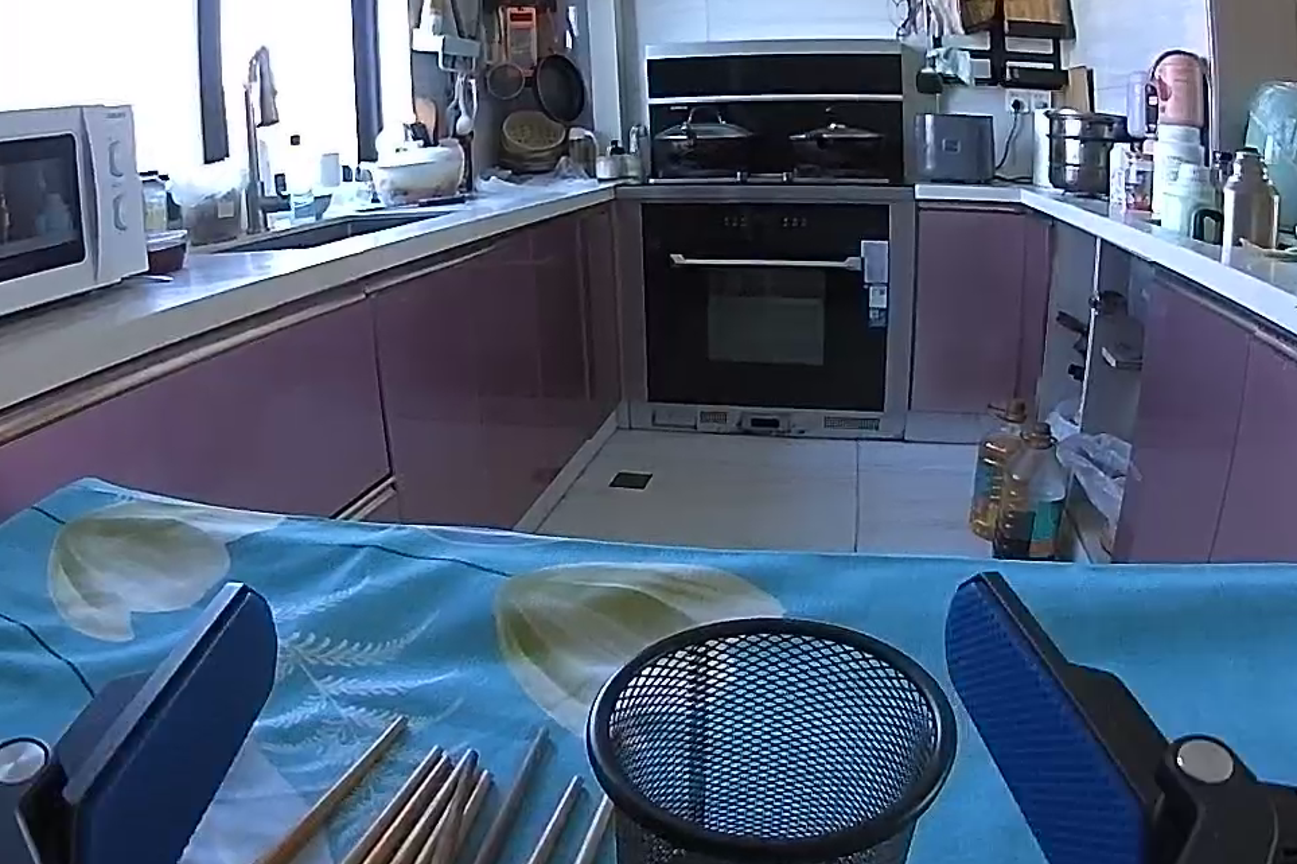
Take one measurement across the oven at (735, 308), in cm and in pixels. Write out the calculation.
Actual size ≈ 83.8 cm
Edge pixels: (639, 307), (909, 311)
Apparent size = √((909 - 639)² + (311 - 307)²) = 270 px
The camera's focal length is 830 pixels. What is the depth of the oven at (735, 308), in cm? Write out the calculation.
Distance = focal length · actual size / apparent size = 830 · 83.8 / 270 = 257.6 cm
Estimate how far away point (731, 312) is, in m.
2.539
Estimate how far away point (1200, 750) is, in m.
0.061
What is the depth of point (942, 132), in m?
2.309
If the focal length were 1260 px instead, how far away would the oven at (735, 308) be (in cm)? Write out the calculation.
Distance = focal length · actual size / apparent size = 1260 · 83.8 / 270 = 391.1 cm
